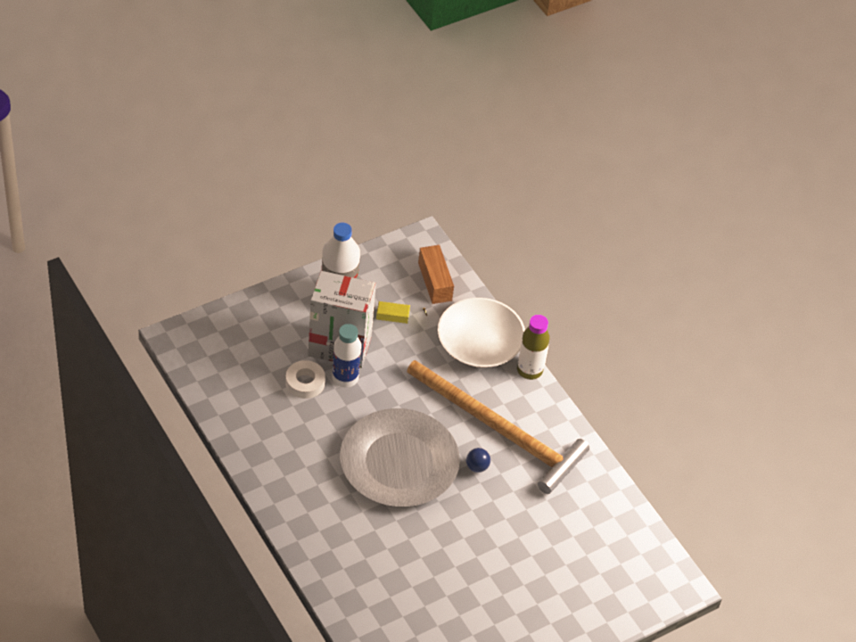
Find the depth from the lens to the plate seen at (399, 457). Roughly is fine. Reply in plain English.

Around 3.3 m.

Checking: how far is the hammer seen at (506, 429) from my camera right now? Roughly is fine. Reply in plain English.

Roughly 3.3 m.

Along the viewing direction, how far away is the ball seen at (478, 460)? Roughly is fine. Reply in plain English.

Roughly 3.2 m.

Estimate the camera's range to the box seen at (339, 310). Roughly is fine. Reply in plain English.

Roughly 3.3 m.

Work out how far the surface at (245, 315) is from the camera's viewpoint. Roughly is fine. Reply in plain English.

That's 3.4 m.

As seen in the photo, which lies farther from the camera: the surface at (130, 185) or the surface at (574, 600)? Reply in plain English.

The surface at (130, 185), I'd say.

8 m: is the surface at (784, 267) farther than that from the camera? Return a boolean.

false

